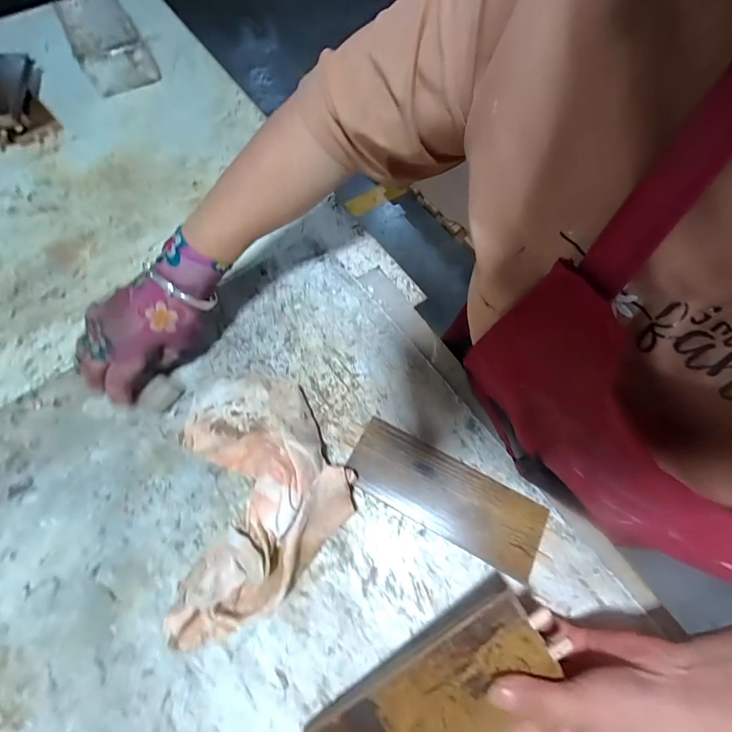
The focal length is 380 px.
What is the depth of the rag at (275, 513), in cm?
34.4
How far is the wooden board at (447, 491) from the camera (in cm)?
35.7
